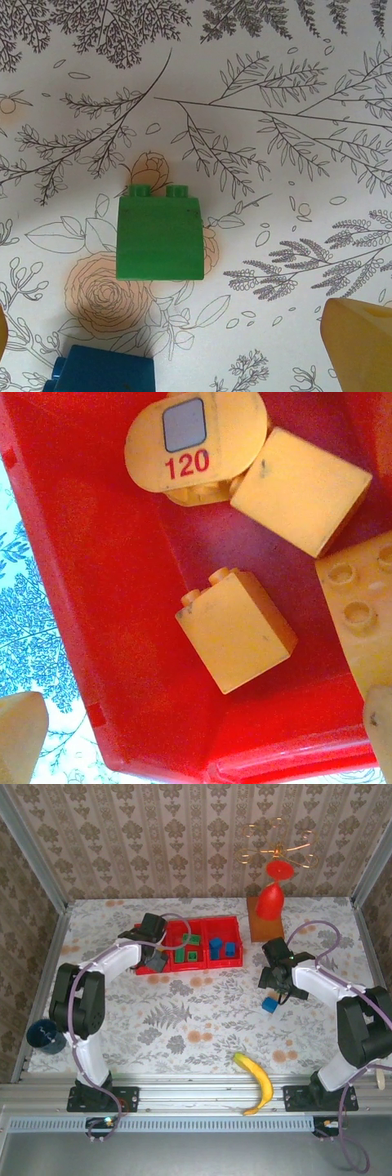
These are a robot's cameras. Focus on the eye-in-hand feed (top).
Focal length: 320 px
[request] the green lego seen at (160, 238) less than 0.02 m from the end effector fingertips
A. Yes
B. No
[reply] B
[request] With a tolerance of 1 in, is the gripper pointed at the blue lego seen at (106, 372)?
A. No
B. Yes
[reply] A
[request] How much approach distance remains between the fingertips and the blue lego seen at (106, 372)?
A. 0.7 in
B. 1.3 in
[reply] A
